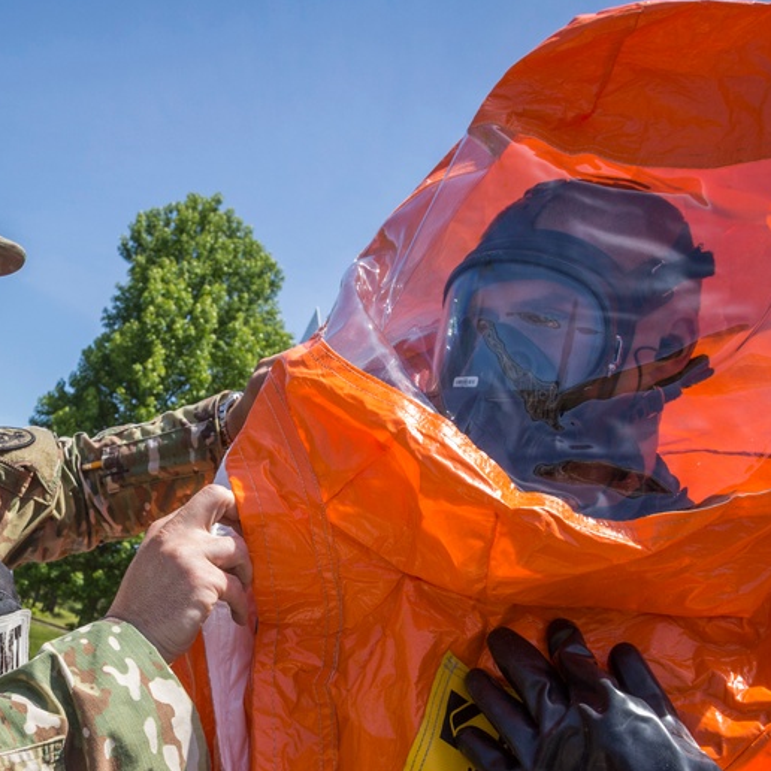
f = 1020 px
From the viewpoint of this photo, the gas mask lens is 86 centimetres away.
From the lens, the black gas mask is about 87 centimetres away.
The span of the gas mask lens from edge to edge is 14 centimetres.
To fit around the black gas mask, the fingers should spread 22 centimetres.
